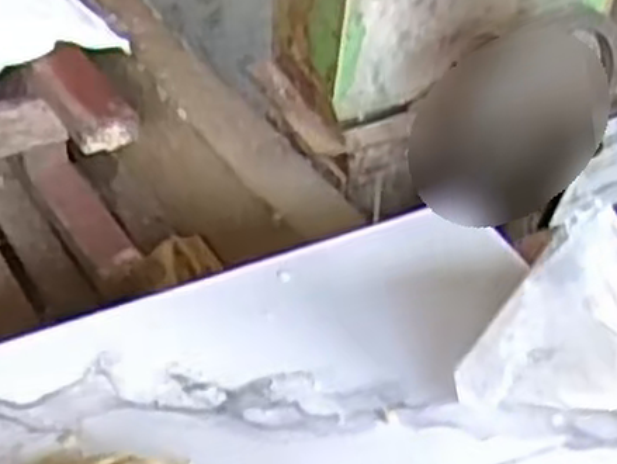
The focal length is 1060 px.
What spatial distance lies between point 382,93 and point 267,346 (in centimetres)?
49.7

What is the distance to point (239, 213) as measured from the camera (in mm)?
1036

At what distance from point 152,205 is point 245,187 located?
23.5 cm

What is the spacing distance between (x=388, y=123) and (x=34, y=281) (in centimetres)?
42.9

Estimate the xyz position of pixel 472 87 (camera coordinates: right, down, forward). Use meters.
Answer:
(0.176, -0.154, 1.133)

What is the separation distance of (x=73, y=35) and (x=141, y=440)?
0.646 metres

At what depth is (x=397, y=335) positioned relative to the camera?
58.9 centimetres

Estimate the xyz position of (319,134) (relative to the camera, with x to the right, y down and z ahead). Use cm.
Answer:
(1.1, -9.4, 101.5)

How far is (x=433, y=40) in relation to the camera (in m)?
1.019

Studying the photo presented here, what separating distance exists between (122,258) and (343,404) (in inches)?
22.38

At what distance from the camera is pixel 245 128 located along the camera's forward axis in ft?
3.563

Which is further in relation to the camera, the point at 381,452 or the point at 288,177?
the point at 288,177

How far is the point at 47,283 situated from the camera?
1157mm

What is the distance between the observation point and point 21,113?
3.654 feet

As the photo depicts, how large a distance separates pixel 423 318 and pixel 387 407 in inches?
2.74

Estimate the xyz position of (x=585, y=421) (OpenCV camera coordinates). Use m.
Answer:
(0.144, 0.098, 0.550)

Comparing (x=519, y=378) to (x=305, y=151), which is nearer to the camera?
(x=519, y=378)

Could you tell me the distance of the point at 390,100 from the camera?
103.0 cm

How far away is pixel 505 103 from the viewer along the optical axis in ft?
3.752

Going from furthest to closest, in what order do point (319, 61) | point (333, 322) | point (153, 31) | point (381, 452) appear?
point (153, 31), point (319, 61), point (333, 322), point (381, 452)

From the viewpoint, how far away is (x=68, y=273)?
115.5 centimetres

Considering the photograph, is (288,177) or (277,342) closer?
(277,342)

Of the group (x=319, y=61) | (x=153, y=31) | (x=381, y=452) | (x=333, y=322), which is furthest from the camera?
(x=153, y=31)
